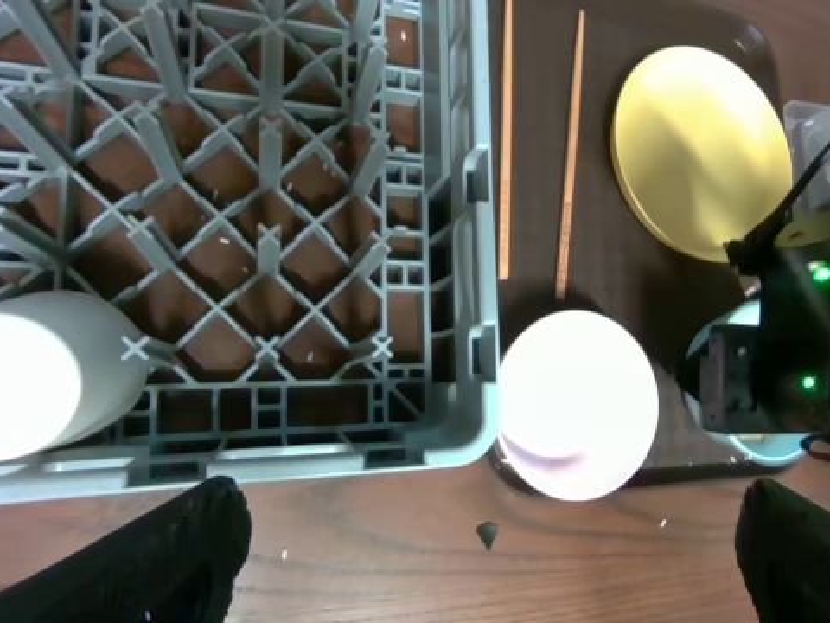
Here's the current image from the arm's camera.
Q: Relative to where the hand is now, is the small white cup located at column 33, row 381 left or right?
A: left
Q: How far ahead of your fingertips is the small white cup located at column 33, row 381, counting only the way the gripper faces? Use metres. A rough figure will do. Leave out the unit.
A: 0.11
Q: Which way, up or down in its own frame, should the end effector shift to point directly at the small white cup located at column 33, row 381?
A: down
